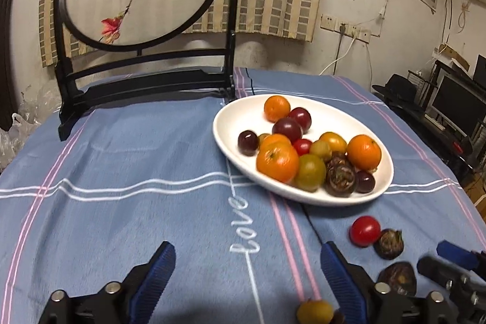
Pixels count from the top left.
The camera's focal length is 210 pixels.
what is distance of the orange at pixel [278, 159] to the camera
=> 194 mm.
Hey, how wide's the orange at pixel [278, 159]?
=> 41 mm.
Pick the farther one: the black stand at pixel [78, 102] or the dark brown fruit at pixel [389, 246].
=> The black stand.
